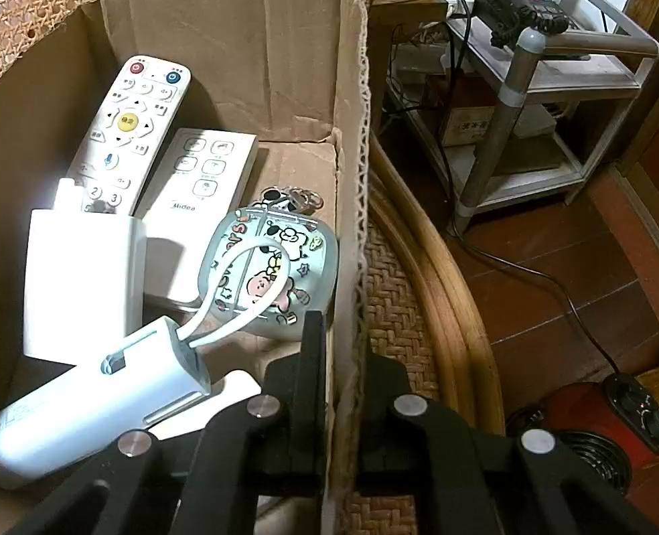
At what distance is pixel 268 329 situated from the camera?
0.175m

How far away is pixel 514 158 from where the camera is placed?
0.746m

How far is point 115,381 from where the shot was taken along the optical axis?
0.403 ft

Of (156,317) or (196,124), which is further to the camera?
(196,124)

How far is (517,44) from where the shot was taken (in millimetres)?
411

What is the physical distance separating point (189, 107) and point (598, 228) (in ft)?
2.906

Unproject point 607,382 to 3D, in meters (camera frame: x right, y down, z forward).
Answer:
(0.354, 0.159, 0.430)

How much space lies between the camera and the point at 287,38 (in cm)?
19.0

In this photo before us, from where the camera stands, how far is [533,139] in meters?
0.774

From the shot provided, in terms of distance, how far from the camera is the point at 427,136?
75.8cm

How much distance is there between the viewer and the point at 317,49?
0.638ft

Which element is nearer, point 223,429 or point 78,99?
point 223,429

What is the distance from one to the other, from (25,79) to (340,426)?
0.644 ft

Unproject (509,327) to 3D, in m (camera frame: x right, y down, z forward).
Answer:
(0.315, 0.111, 0.676)

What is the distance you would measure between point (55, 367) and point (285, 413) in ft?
0.485

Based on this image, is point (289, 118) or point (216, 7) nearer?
point (216, 7)

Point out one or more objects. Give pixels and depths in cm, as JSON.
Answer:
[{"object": "telephone", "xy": [507, 3], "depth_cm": 43.6}, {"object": "white block", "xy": [82, 284], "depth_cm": 14.7}, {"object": "cartoon-printed case", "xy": [273, 270], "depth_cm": 17.1}, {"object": "cardboard box", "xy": [226, 49], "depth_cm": 19.7}]

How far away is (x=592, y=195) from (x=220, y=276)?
951 mm
